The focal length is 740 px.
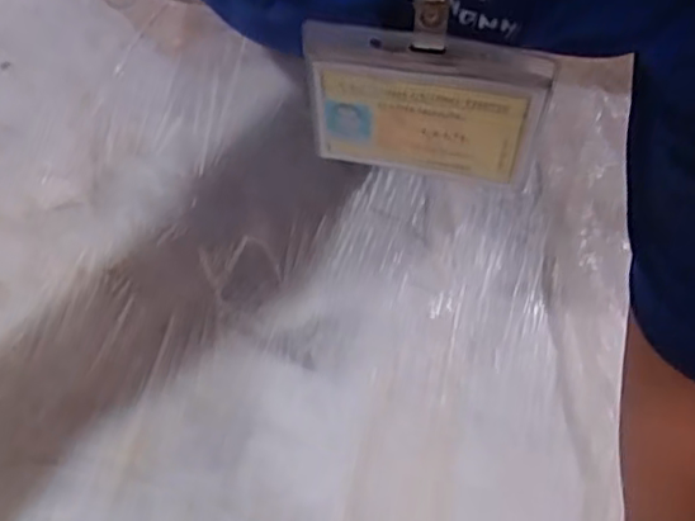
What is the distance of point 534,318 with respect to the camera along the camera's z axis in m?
0.519

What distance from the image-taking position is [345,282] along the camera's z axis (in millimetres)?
530

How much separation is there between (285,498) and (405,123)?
0.249 meters

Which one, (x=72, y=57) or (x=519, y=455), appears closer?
(x=519, y=455)

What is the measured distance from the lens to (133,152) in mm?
578

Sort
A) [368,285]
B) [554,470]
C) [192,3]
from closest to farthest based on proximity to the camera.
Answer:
[554,470] < [368,285] < [192,3]

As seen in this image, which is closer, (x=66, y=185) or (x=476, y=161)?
(x=476, y=161)

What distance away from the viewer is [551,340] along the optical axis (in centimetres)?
50.9

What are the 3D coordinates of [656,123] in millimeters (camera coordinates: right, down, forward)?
(109, -48, 261)

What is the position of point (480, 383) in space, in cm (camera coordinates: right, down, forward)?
(8.8, 8.2, 49.2)

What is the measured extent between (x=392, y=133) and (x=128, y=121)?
1.111 ft

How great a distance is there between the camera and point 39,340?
487 mm

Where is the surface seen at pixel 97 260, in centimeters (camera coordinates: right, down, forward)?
(-17.7, 0.0, 52.1)

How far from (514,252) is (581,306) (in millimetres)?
62

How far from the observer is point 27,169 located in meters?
0.562

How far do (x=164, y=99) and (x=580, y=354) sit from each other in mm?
383

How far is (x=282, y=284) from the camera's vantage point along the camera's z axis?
20.52 inches

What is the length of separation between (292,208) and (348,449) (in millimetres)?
185

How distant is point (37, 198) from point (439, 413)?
13.00 inches

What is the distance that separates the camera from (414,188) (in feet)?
1.892

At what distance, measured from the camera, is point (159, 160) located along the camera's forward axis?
57.5 cm

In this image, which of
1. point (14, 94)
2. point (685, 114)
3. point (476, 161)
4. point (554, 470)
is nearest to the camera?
point (685, 114)

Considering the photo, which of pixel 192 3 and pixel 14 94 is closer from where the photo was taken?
pixel 14 94
